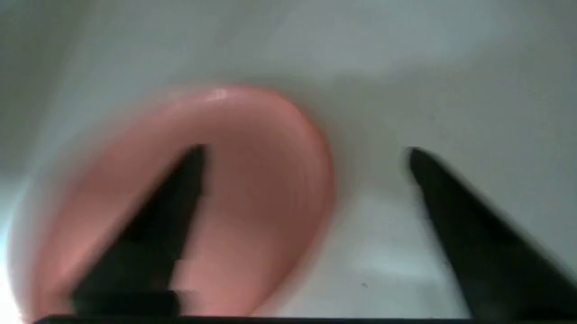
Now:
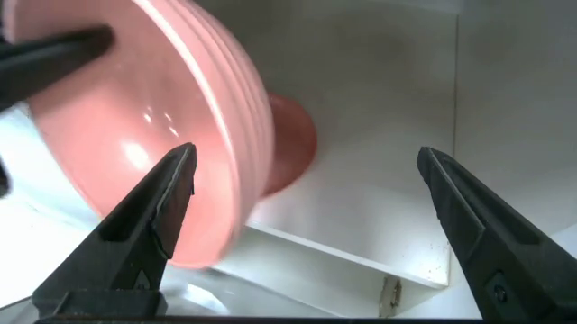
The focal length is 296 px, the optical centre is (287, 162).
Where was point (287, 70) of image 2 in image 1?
[261, 38]
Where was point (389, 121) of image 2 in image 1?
[473, 87]
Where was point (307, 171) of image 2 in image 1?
[310, 243]
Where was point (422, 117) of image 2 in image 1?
[551, 63]
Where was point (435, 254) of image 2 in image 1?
out of view
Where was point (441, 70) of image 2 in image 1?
out of view
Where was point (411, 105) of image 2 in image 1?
[516, 44]
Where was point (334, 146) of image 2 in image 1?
[362, 169]
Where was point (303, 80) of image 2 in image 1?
[289, 48]
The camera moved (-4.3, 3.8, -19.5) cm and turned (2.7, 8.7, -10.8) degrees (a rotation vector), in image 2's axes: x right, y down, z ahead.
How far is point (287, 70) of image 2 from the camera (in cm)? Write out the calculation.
In image 1: (261, 38)
Lens distortion: small
Corrected for the turn = (261, 38) rotated by (-2.7, -8.7, 10.8) degrees = (239, 45)
Disparity in x = 239 - 287 = -48 px
Pixels from centre = 239 - 287 = -48 px
Depth = (focal length * move right - pixels from centre * move ahead) / disparity = (296 * (-4.3) - (-48) * (-19.5)) / (-48) = (-1272.8 - 936) / (-48) = -2208.8 / (-48) = 46.0 cm
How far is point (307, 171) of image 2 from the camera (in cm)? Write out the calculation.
In image 1: (310, 243)
Lens distortion: small
Corrected for the turn = (310, 243) rotated by (-2.7, -8.7, 10.8) degrees = (248, 257)
Disparity in y = 257 - 171 = 86 px
Pixels from centre = 257 - 162 = 95 px
Depth = (focal length * move down - pixels from centre * move ahead) / disparity = (296 * 3.8 - 95 * (-19.5)) / 86 = (1124.8 - (-1852.5)) / 86 = 2977.3 / 86 = 34.6 cm
